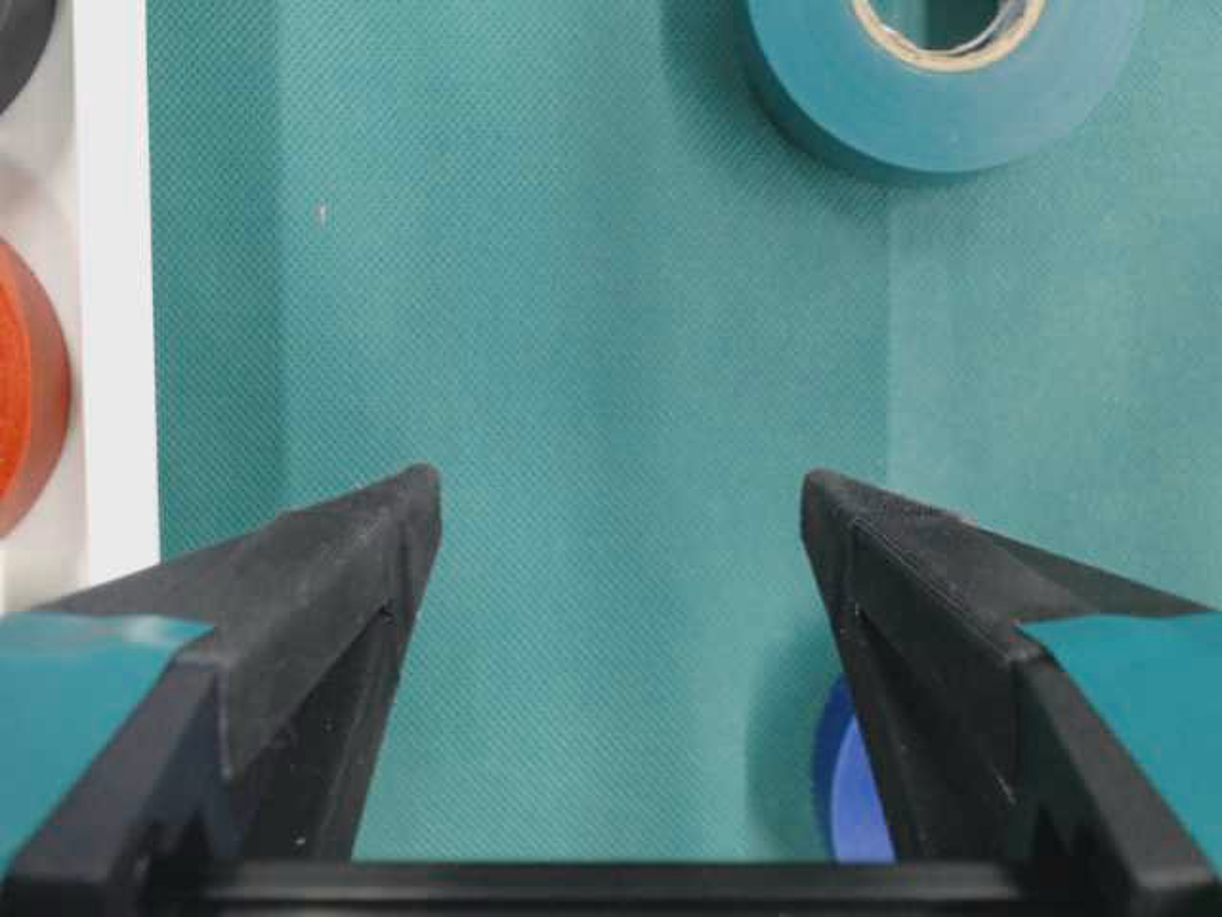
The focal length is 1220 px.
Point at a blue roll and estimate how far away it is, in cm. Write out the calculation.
Position in the image: (884, 106)
Edges: (757, 90), (1106, 90)
Apparent span = 1106 - 757 = 349 px
True span ≈ 6.3 cm
Depth = focal length · true span / apparent span = 1220 · 6.3 / 349 = 22.0 cm
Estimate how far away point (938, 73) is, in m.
0.22
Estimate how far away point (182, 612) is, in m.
0.11
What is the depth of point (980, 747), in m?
0.10
